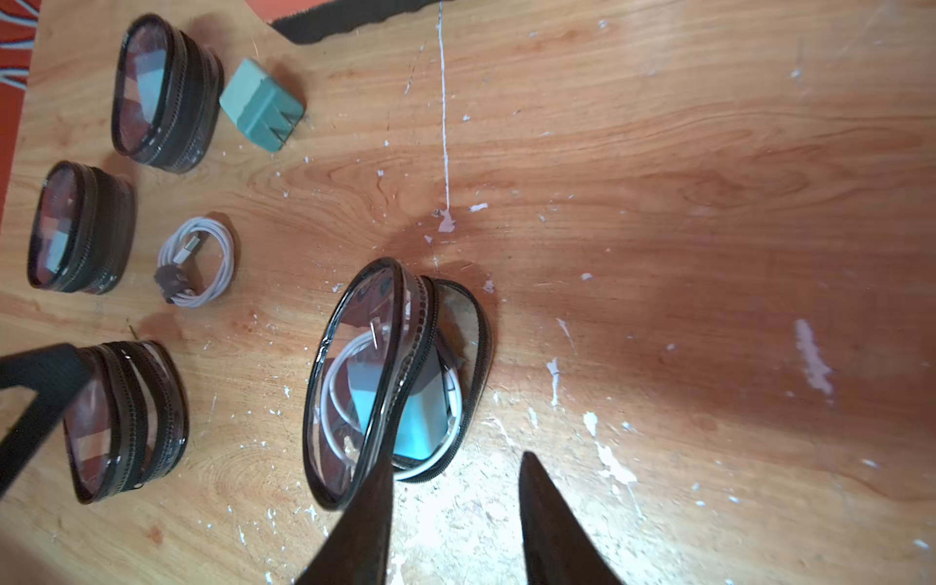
The lateral and vertical move bringing the gripper in line with the teal plug is 13 cm to the left and 9 cm up.
Depth-wise, along the approach, the teal plug lies in front of the fingers by 18 cm.
